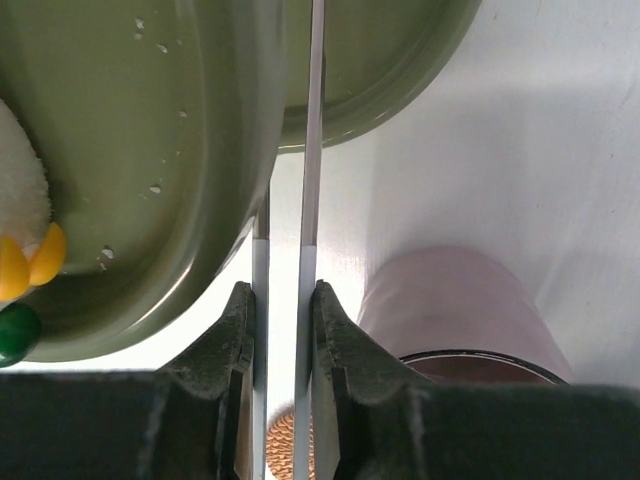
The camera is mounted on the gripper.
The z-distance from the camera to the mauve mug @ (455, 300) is 0.169 metres.
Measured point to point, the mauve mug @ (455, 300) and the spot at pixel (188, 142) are 0.126 metres apart.
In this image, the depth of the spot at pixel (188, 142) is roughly 0.077 metres.
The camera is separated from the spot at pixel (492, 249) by 0.213 metres.
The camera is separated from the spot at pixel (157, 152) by 0.081 metres.
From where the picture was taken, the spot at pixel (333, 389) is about 0.063 metres away.
